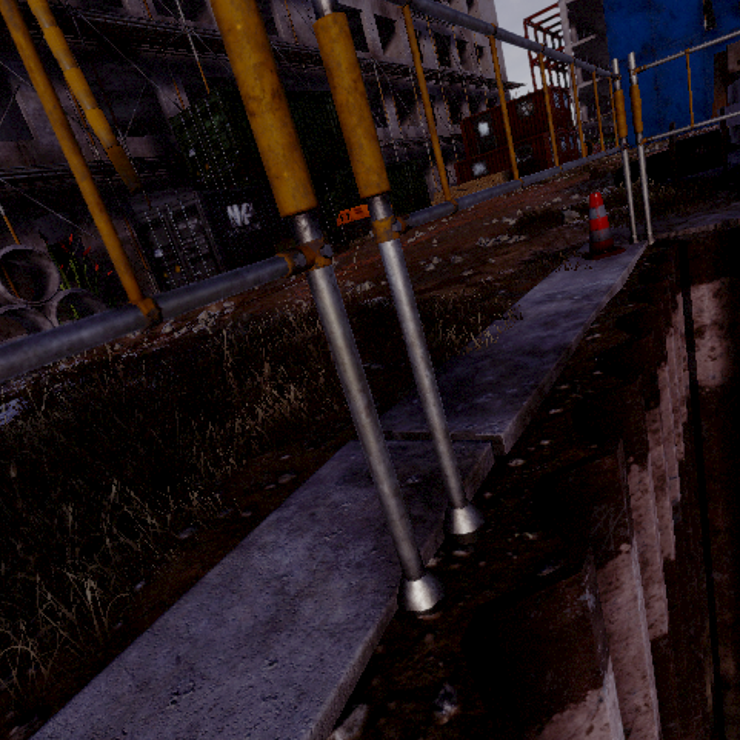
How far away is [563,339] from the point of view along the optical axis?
7.90 feet

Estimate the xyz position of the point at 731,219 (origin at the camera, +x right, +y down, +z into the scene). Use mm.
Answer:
(2921, -1211, 3948)

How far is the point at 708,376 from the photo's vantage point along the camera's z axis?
4.03 m

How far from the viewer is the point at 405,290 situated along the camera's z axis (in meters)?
1.13

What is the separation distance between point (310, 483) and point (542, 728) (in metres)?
0.98

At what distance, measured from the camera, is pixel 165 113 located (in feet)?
60.4

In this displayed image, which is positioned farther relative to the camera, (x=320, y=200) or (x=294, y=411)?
(x=320, y=200)

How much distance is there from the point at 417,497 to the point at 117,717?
873mm

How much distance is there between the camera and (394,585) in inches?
44.9

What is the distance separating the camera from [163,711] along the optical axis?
0.99 m

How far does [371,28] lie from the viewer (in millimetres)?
29418

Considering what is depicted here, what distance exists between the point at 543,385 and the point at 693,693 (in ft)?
9.76

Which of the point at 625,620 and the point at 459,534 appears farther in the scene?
the point at 625,620

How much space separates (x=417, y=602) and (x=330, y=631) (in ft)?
0.66

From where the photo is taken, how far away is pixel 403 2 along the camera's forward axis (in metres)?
1.22

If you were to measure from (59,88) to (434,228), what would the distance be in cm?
1228

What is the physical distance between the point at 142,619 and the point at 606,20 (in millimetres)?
63730

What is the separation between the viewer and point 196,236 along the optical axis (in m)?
13.0

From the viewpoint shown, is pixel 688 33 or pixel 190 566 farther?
pixel 688 33

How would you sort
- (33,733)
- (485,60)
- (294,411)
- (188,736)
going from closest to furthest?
1. (188,736)
2. (33,733)
3. (294,411)
4. (485,60)

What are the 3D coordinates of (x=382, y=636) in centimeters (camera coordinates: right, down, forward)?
(3, 58, 106)

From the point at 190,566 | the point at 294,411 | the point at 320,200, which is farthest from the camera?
the point at 320,200

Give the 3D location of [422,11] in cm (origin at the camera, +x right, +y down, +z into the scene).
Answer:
(14, -93, 131)
